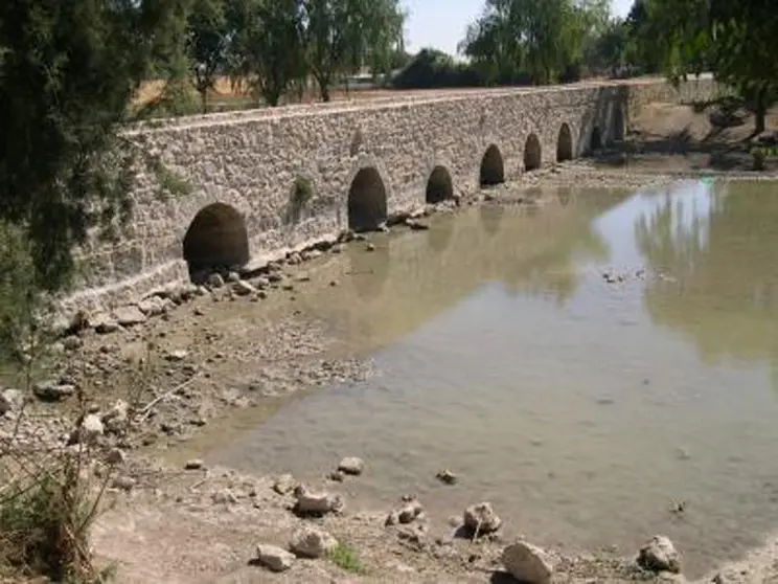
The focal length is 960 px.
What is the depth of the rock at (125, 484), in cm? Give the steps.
Edges: (112, 480), (135, 484)
True span ≈ 16.5 cm
Span in the image = sqrt((135 - 112)^2 + (484 - 480)^2) = 23 px
Distance from the camera = focal length * true span / span in the image = 960 * 16.5 / 23 = 688.7 cm
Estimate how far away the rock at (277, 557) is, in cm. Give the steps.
Edges: (255, 549), (293, 564)
True span ≈ 22.7 cm
Span in the image = sqrt((293 - 255)^2 + (564 - 549)^2) = 41 px
Distance from the camera = focal length * true span / span in the image = 960 * 22.7 / 41 = 531.5 cm
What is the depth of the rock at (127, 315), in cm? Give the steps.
Edges: (115, 319), (142, 311)
True span ≈ 32.0 cm
Span in the image = sqrt((142 - 115)^2 + (319 - 311)^2) = 28 px
Distance from the camera = focal length * true span / span in the image = 960 * 32.0 / 28 = 1097.1 cm
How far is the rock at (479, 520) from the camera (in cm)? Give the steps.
Edges: (462, 520), (501, 520)
True span ≈ 26.3 cm
Span in the image = 501 - 462 = 39 px
Distance from the camera = focal length * true span / span in the image = 960 * 26.3 / 39 = 647.4 cm
